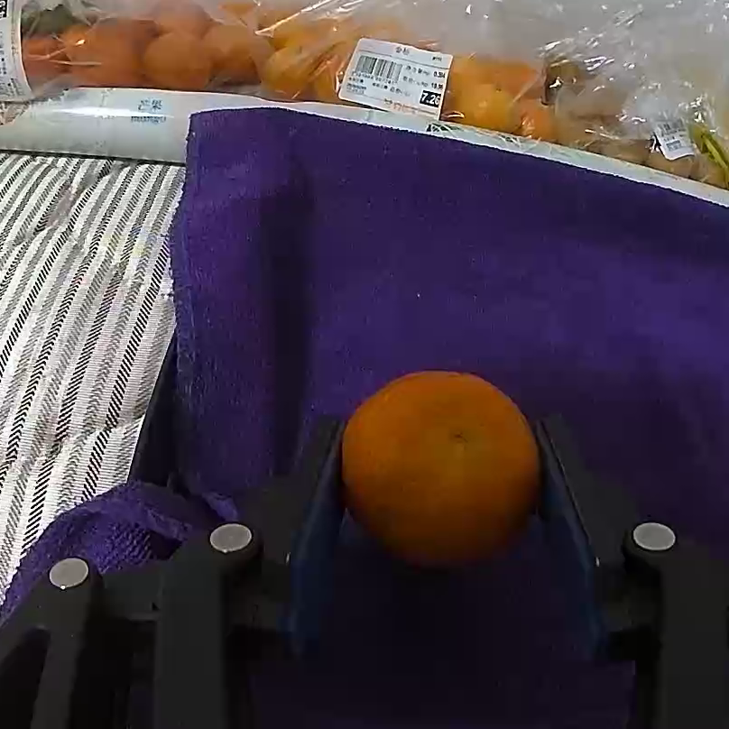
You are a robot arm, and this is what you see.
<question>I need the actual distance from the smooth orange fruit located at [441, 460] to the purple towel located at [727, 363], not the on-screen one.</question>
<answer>16.7 centimetres</answer>
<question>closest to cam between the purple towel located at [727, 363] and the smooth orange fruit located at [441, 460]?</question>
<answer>the smooth orange fruit</answer>
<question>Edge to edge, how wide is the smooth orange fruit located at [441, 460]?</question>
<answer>3.8 centimetres</answer>
